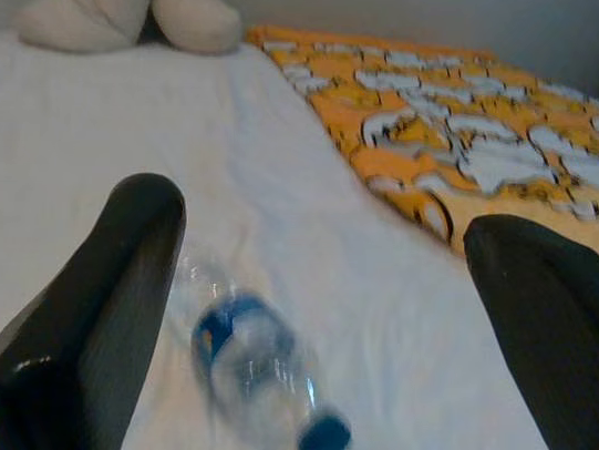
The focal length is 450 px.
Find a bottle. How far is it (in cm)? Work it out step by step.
Pixel: (256, 371)
Endpoints: (211, 397), (288, 327)
Apparent span = √((288 - 211)² + (397 - 327)²) = 104 px
True span ≈ 6.7 cm
Distance = focal length · true span / apparent span = 450 · 6.7 / 104 = 29.0 cm
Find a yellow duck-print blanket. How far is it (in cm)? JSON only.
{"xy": [455, 134], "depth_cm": 74.8}
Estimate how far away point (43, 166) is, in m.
0.532
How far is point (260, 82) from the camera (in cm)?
89.1
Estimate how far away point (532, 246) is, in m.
0.081
